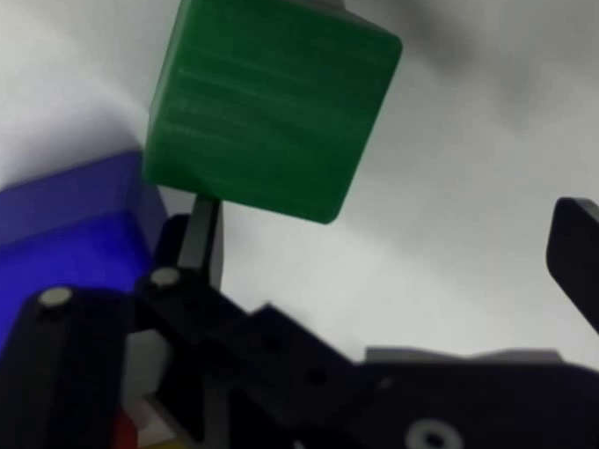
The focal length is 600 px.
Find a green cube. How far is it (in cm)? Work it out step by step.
Location: (275, 91)
Opposite edges: (163, 68), (367, 136)
Apparent size = √((367 - 163)² + (136 - 68)²) = 215 px
Physical size ≈ 5.1 cm
Distance = focal length · physical size / apparent size = 600 · 5.1 / 215 = 14.2 cm
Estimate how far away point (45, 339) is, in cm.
9.4
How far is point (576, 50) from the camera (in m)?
0.201
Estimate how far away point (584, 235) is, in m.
0.143
